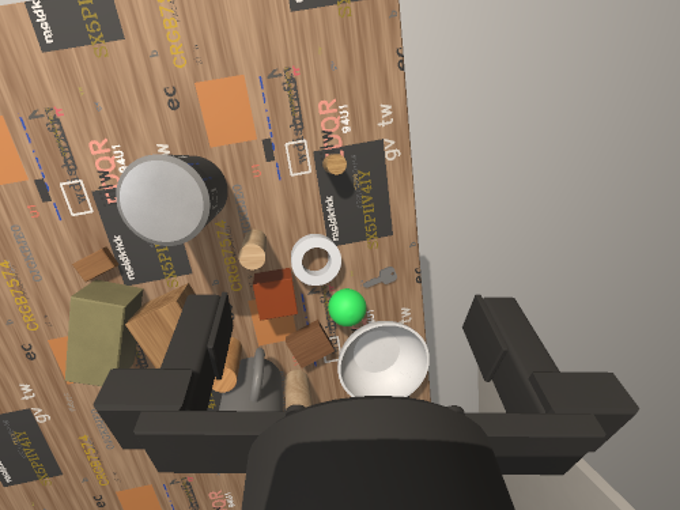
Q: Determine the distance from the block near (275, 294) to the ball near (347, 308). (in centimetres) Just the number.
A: 7.8
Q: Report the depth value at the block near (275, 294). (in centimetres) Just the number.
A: 37.4
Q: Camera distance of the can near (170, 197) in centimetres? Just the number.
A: 25.8
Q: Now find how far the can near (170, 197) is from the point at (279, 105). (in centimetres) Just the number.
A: 16.6
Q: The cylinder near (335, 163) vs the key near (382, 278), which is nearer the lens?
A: cylinder
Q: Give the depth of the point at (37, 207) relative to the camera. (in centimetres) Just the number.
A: 35.1
